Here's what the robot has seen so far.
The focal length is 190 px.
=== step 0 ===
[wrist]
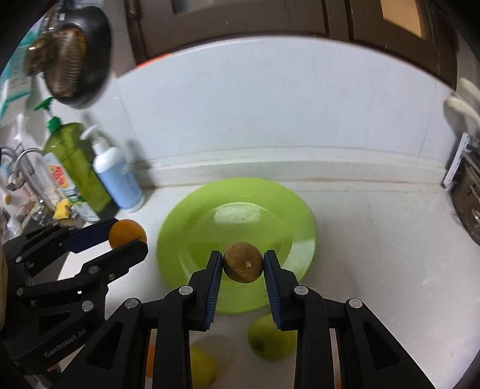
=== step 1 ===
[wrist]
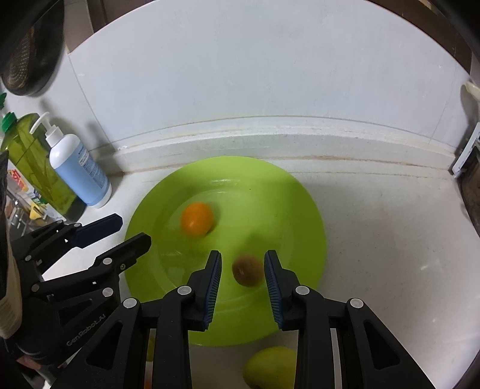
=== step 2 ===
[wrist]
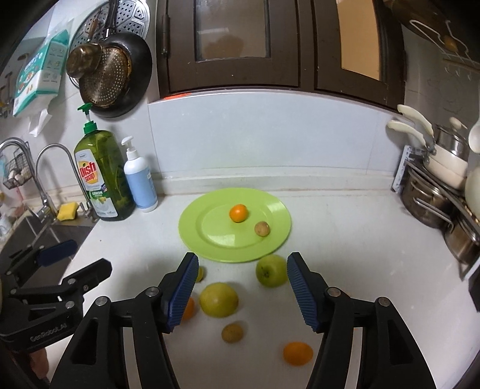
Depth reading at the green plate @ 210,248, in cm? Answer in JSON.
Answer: {"value_cm": 30.3}
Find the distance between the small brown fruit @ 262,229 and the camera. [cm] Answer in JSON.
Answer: {"value_cm": 31.9}
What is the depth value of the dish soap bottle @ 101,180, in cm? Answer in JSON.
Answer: {"value_cm": 31.2}
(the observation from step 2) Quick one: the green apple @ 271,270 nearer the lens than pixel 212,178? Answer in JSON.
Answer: {"value": true}
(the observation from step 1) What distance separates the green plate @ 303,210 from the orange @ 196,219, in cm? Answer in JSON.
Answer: {"value_cm": 10.9}
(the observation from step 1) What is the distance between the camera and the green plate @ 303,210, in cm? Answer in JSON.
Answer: {"value_cm": 18.6}
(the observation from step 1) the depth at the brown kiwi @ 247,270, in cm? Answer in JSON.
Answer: {"value_cm": 13.3}
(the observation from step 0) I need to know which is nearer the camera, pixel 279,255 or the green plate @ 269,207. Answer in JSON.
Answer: {"value": "pixel 279,255"}
